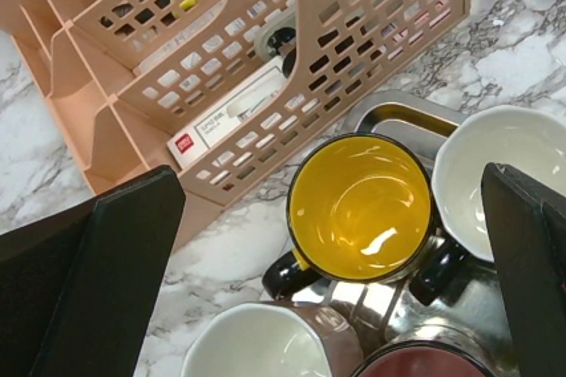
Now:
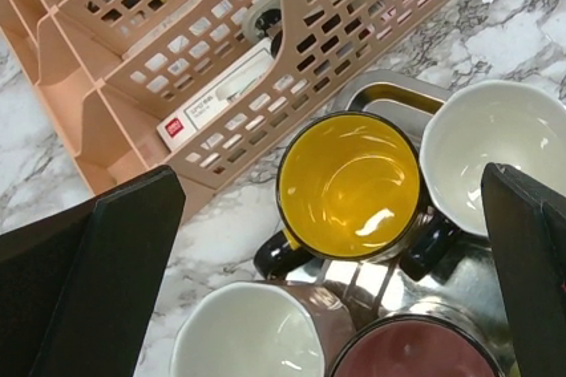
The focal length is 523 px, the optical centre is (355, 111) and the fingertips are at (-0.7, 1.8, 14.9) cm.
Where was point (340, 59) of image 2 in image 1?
[352, 78]
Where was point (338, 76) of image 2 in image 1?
[348, 95]
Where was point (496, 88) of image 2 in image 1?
[509, 113]
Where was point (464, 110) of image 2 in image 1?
[476, 134]
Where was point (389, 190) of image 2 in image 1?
[398, 210]
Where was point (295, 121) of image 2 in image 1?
[305, 139]
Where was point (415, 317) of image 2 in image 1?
[424, 343]
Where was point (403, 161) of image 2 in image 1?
[412, 182]
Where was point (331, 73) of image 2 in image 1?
[342, 93]
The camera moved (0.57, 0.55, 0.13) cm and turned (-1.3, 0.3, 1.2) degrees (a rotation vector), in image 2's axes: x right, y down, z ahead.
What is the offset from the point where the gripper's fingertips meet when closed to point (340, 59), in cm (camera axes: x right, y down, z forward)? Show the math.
In image 1: (352, 78)
Lens distortion: small
With the camera's turn undone = (352, 78) rotated by (1.3, -0.3, -1.2) degrees = (348, 66)
Parallax in x = 348 - 340 = 8 px, too small to triangulate
Depth ≈ 38.0 cm
Right of the camera = (x - centre x) * depth / focal length = (340 - 355) * 38.0 / 523 = -1.1 cm
Down from the camera = (y - centre y) * depth / focal length = (59 - 111) * 38.0 / 523 = -3.8 cm
Offset = (right, down, depth) - fingertips = (-1.1, -3.8, 38.0) - (-0.7, 1.8, 14.9) = (-0.4, -5.6, 23.1) cm
Between the fingers? no
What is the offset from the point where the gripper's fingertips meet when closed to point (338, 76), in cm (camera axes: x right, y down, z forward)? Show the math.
In image 1: (348, 95)
Lens distortion: small
With the camera's turn undone = (348, 95) rotated by (1.3, -0.3, -1.2) degrees = (345, 83)
Parallax in x = 345 - 338 = 7 px, too small to triangulate
Depth ≈ 39.8 cm
Right of the camera = (x - centre x) * depth / focal length = (338 - 355) * 39.8 / 523 = -1.3 cm
Down from the camera = (y - centre y) * depth / focal length = (76 - 111) * 39.8 / 523 = -2.7 cm
Offset = (right, down, depth) - fingertips = (-1.3, -2.7, 39.8) - (-0.7, 1.8, 14.9) = (-0.6, -4.5, 24.9) cm
Between the fingers? no
